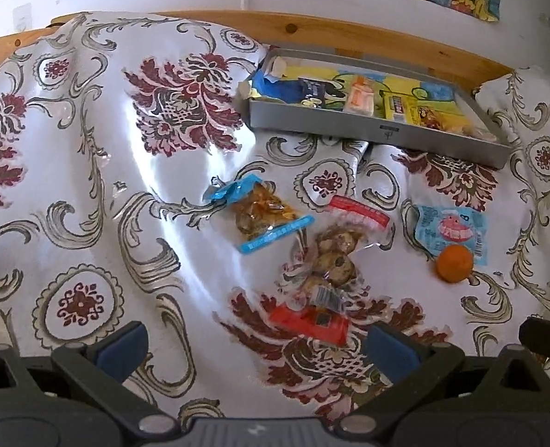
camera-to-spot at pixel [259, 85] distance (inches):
16.7
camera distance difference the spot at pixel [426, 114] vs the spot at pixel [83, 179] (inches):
6.6
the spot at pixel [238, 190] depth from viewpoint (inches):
12.2
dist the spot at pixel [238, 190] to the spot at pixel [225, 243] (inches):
2.0
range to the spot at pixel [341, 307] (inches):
9.7
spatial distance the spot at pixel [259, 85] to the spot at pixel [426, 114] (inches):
9.5
